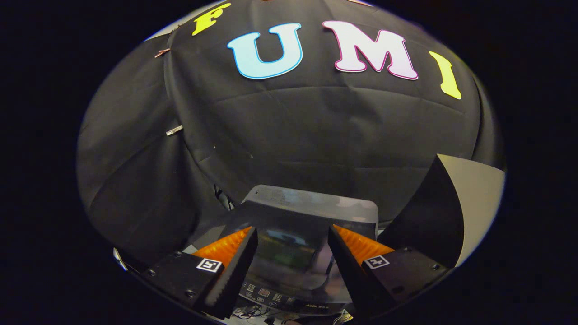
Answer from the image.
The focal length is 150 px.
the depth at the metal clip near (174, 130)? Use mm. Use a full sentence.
Seen from the camera, the metal clip near (174, 130) lies at a depth of 630 millimetres.

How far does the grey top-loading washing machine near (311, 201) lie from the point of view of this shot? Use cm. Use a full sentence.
From the viewpoint of this photo, the grey top-loading washing machine near (311, 201) is 35.5 centimetres away.

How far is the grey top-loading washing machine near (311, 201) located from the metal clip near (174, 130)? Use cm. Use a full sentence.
Measured point to point, the grey top-loading washing machine near (311, 201) and the metal clip near (174, 130) are 85.9 centimetres apart.

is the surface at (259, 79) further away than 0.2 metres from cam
yes

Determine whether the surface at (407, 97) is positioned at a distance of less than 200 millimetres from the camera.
no

